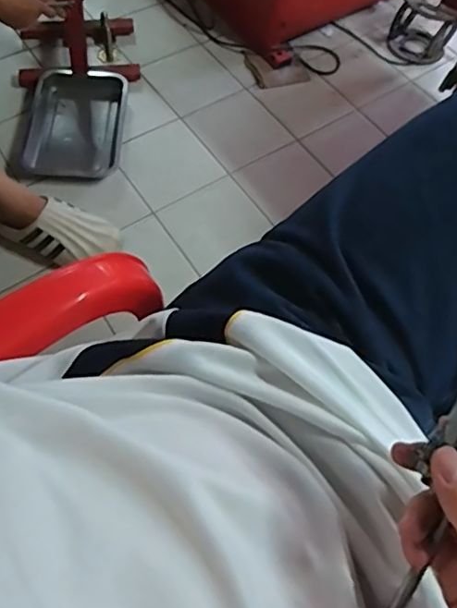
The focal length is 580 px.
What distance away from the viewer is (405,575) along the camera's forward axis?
0.38m

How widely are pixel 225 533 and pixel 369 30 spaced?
1.47 meters

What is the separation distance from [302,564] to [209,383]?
126mm

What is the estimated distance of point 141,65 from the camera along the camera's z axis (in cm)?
130.9

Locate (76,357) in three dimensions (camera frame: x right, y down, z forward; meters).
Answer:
(-0.118, 0.037, 0.456)

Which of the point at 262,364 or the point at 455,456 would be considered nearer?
the point at 455,456

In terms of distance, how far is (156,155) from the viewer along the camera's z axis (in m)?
1.22

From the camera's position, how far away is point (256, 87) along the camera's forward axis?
1353mm

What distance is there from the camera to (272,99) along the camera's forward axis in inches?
52.82

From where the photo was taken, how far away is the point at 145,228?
1158 mm

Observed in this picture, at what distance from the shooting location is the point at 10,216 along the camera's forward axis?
0.99m

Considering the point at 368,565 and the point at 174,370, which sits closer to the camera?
the point at 368,565

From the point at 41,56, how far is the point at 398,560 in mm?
1290

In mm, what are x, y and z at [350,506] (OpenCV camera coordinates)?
(75, 122, 405)

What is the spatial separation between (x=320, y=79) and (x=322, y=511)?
122.3cm

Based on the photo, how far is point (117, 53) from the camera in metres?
1.31

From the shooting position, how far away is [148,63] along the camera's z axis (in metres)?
1.33

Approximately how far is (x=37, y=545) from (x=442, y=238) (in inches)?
13.74

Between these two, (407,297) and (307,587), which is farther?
(407,297)

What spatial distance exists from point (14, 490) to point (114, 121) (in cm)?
106.9

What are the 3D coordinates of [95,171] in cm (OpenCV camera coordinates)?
(-28.3, -28.3, 117.9)

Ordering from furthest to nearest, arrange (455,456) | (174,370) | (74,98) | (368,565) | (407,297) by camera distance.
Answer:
(74,98) > (407,297) > (174,370) > (368,565) > (455,456)

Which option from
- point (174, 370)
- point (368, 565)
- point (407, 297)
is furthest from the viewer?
point (407, 297)
